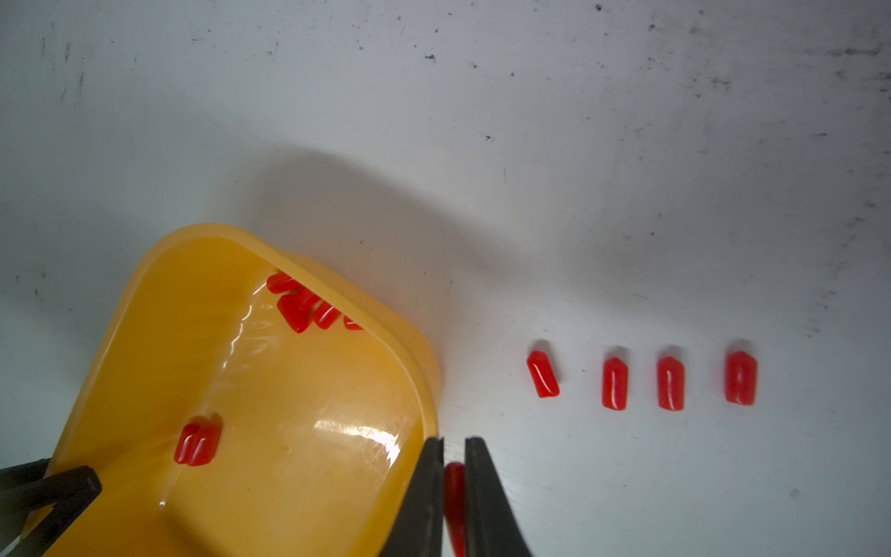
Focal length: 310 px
the shallow yellow-orange plastic tray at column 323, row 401 distance from viewpoint: 19.3 cm.
side offset from the gripper to the shallow yellow-orange plastic tray: Left by 7.7 cm.
